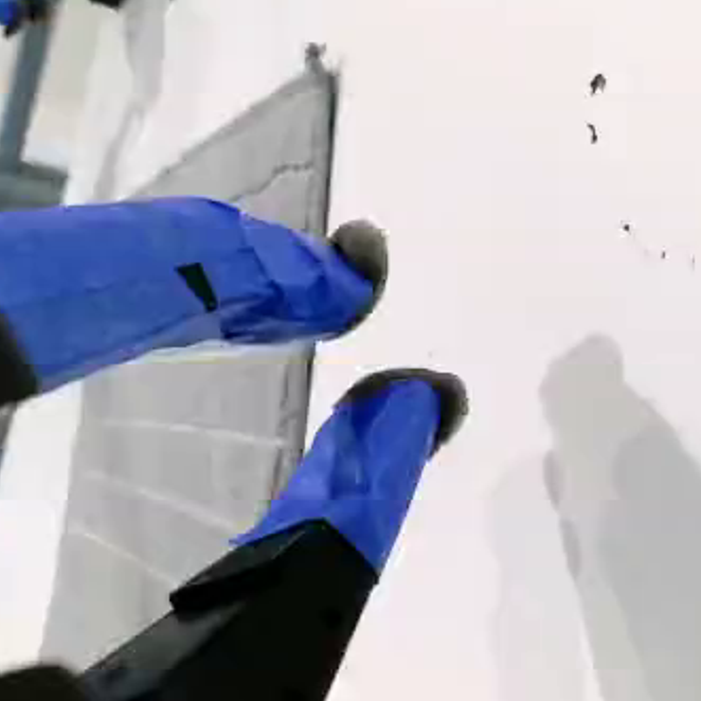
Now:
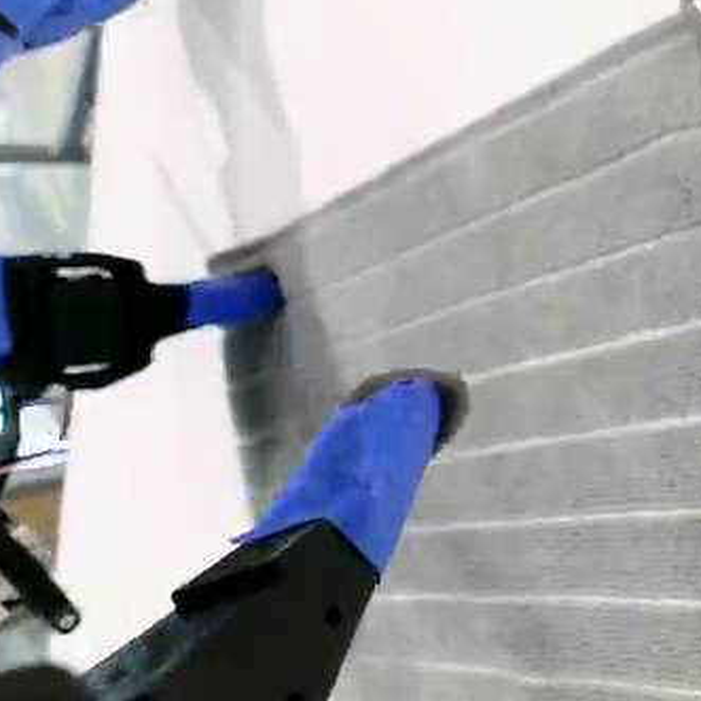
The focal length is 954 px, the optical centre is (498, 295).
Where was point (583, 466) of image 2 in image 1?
[179, 415]
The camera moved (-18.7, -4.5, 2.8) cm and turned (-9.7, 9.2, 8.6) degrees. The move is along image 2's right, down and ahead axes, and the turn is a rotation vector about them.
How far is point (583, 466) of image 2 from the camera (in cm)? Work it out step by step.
In image 1: (179, 415)
Lens distortion: small
Without the rotation = (179, 415) rotated by (9.7, -9.2, -8.6) degrees = (14, 317)
Disparity in x = 14 - 583 = -569 px
Pixels from centre = 14 - 498 = -484 px
Depth = (focal length * move right - pixels from centre * move ahead) / disparity = (954 * (-18.7) - (-484) * 2.8) / (-569) = (-17839.8 - (-1355.2)) / (-569) = -16484.6 / (-569) = 29.0 cm
